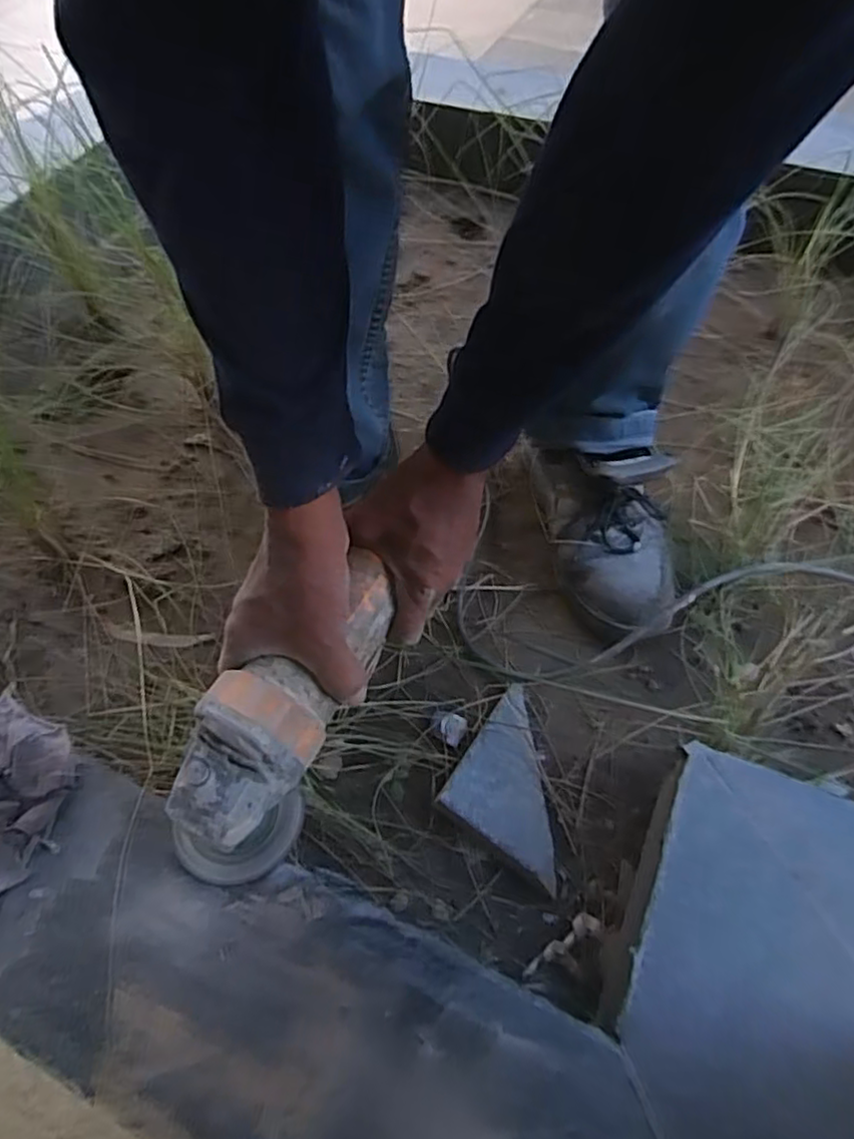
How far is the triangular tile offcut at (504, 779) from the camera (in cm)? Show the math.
Opposite edges: (516, 685), (551, 898)
True size ≈ 17.6 cm
Size in the image = √((551 - 516)² + (898 - 685)²) = 216 px
Focal length ≈ 680 px
Depth = focal length · true size / size in the image = 680 · 17.6 / 216 = 55.4 cm
